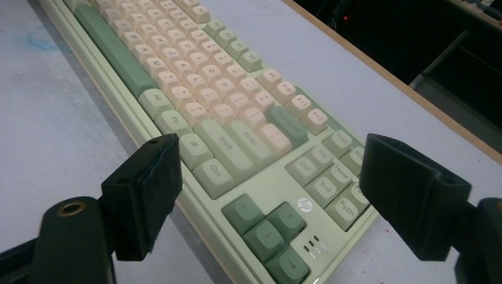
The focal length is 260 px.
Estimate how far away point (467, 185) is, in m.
0.07
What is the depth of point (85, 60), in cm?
20.4
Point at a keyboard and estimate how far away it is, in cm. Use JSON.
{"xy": [277, 210], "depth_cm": 15.7}
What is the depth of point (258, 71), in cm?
24.4
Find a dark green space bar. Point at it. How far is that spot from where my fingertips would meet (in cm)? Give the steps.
Where the fingertips would meet: at (270, 156), depth ≈ 11.2 cm
Dark green space bar: at (135, 77), depth ≈ 18.8 cm
Ahead = object depth - fingertip depth = 18.8 - 11.2 = 7.6 cm
Right of the fingertips ≈ -9.3 cm
Down from the fingertips ≈ -5.4 cm
Total distance = √(ahead² + right² + down²) = √(7.6² + (-9.3)² + (-5.4)²) = 13.2 cm
